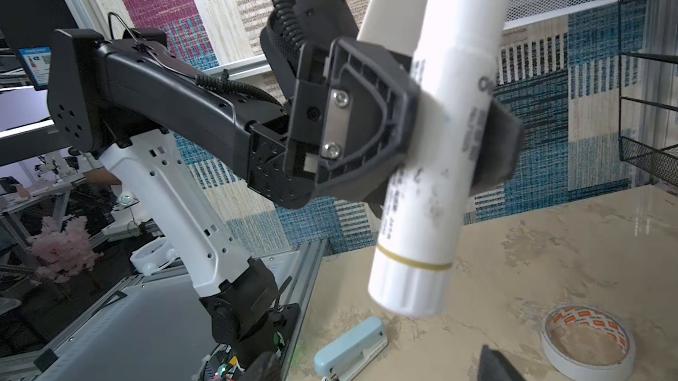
Query: If this photo were rotated 180 degrees, would the glue stick @ 440,140 end up to the right or left of the tape roll @ 586,353?
A: right
B: left
Result: A
Query: If a tool must reach the tape roll @ 586,353 from the side not facing the glue stick @ 440,140, is that left or right, from the camera's view?
A: left
B: right
Result: B
Query: If a depth cutoff kept only the closer of the glue stick @ 440,140 and the tape roll @ 586,353, would the glue stick @ 440,140 be kept?
A: no
B: yes
Result: B
Query: For the glue stick @ 440,140 and the tape roll @ 586,353 to be equally far from the camera by moving only the tape roll @ 586,353, should the tape roll @ 586,353 go toward the camera or away from the camera?
A: toward the camera
B: away from the camera
Result: A
